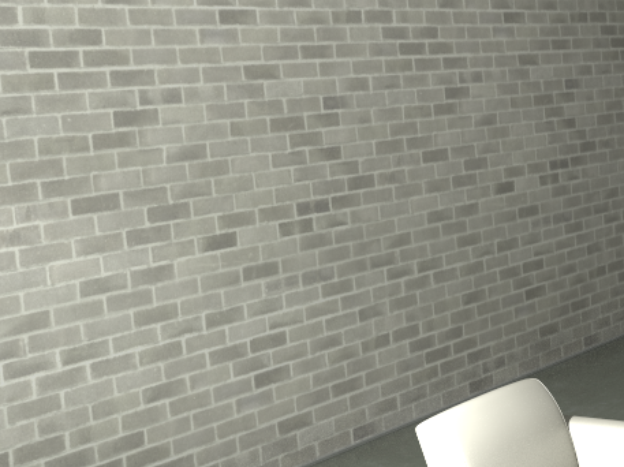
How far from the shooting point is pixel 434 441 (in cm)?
405

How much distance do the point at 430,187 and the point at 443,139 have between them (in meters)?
0.31

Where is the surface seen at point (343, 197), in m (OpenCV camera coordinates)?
(0.17, -0.19, 6.35)

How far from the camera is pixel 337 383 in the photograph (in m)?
6.31

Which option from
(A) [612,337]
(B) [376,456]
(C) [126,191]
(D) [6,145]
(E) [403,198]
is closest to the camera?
(D) [6,145]

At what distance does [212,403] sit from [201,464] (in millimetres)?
283

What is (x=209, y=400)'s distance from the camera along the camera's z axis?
18.5ft

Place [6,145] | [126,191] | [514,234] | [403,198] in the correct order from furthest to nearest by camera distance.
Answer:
[514,234] > [403,198] > [126,191] > [6,145]

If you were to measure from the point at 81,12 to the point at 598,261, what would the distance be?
452 cm

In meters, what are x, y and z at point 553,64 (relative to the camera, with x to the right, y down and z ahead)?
(1.59, -1.11, 7.91)

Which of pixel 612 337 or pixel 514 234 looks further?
pixel 612 337

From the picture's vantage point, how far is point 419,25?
6.84m

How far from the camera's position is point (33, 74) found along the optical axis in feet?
16.2

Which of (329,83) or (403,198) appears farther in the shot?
(403,198)

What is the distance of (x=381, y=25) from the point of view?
21.6 ft

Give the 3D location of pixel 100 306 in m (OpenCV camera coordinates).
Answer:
(-0.90, 0.31, 5.18)

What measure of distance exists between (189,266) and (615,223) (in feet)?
13.2

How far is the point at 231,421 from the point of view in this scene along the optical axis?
18.9 ft

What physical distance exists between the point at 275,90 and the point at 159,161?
84cm

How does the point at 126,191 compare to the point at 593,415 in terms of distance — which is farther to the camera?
the point at 593,415

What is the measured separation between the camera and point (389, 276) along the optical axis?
663 centimetres

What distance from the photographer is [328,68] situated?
6262 millimetres

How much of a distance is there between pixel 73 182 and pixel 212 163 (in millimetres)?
795
